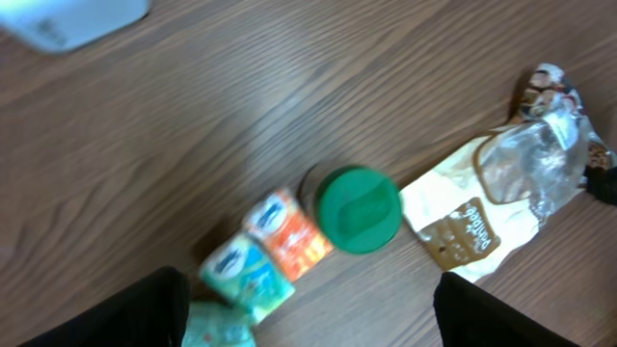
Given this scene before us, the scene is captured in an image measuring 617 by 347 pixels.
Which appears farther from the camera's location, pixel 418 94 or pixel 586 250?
pixel 586 250

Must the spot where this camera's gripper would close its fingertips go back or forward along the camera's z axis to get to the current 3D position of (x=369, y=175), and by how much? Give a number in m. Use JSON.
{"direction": "forward", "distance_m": 0.135}

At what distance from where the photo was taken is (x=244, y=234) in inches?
10.95

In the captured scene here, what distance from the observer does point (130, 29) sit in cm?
26.5

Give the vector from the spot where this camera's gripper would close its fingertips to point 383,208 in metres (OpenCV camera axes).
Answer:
(0.056, -0.008, 0.140)

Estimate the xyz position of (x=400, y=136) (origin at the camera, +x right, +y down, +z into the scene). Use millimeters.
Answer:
(93, -39, 321)

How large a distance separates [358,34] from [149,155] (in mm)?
225

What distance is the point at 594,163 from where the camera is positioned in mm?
331

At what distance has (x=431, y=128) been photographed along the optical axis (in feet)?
1.071

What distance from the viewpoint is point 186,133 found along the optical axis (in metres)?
0.282

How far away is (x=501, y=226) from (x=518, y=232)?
23 mm

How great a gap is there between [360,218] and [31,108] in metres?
0.283

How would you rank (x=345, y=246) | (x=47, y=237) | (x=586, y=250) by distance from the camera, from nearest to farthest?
(x=345, y=246) → (x=47, y=237) → (x=586, y=250)

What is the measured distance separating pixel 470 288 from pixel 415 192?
0.234 meters

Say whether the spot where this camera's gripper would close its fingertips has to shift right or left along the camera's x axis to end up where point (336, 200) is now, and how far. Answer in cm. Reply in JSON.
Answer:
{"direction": "right", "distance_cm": 2.1}

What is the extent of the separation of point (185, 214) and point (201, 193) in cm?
2.5

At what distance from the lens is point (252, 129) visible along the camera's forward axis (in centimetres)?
29.2

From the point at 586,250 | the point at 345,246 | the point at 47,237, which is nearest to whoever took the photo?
the point at 345,246

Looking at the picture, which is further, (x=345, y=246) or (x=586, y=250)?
(x=586, y=250)

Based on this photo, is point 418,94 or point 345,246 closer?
point 345,246

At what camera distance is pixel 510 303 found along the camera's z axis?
1.214ft

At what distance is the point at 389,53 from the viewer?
1.017 feet

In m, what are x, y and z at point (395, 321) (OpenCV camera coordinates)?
(0.095, 0.162, 0.343)

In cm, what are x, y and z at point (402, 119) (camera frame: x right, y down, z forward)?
(9.5, -5.7, 31.9)

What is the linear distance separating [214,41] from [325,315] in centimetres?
28.9

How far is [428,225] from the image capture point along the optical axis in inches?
12.26

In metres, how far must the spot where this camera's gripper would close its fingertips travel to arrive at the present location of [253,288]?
0.201
